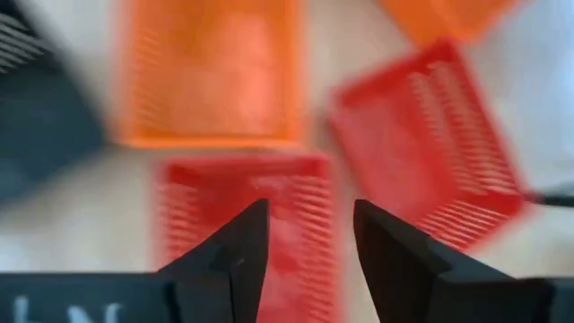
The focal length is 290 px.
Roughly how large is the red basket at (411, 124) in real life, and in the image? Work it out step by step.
Actual size: about 15.1 cm
Opposite edges: (386, 70), (470, 246)
Size in the image = sqrt((470 - 386)^2 + (246 - 70)^2) = 195 px
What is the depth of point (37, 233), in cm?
21.4
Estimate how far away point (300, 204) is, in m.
0.248
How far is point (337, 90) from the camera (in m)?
0.260
